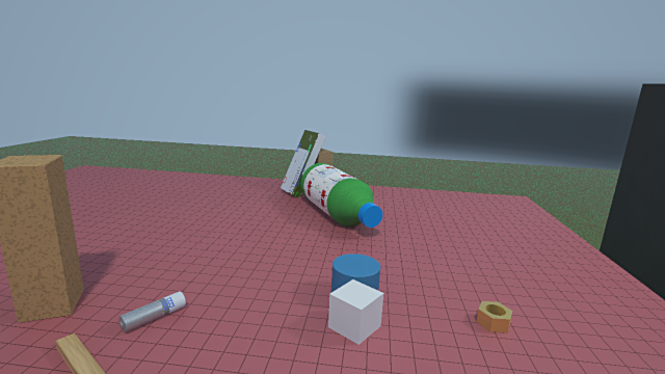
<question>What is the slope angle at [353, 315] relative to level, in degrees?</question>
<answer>90°</answer>
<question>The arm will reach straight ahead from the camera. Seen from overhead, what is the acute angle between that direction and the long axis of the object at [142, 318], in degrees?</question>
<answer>40°</answer>
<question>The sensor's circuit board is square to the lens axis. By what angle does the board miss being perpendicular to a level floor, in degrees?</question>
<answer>16°</answer>
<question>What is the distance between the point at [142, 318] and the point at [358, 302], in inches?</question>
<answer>6.9 in</answer>
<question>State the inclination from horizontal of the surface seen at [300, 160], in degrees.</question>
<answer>65°</answer>
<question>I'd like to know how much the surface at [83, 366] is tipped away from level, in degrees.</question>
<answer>0°</answer>
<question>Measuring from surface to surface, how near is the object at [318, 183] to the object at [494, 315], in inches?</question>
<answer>6.9 in</answer>
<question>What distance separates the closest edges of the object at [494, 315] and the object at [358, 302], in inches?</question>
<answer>3.4 in</answer>
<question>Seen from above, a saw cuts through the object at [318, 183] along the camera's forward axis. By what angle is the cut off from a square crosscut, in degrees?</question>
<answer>65°</answer>
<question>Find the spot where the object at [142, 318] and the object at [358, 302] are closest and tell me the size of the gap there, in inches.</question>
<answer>5.0 in</answer>
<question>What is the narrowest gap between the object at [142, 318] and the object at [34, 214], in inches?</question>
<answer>2.0 in</answer>
